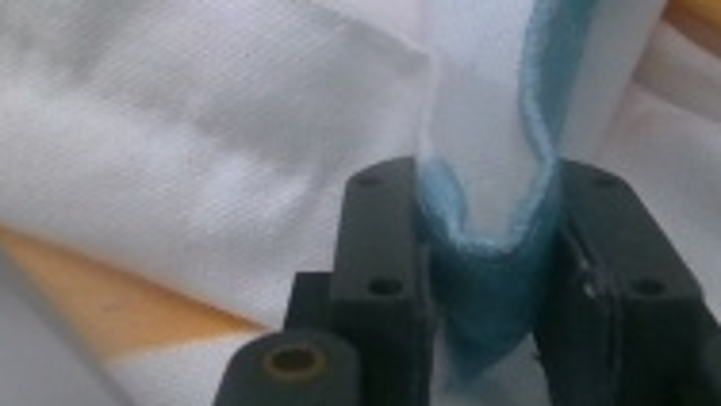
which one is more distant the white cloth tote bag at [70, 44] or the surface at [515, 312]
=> the white cloth tote bag at [70, 44]
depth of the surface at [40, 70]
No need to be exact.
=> 128 mm
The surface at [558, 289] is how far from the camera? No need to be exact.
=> 90 mm
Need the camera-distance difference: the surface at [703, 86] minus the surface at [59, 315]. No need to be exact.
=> 33 mm
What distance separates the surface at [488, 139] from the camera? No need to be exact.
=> 94 mm
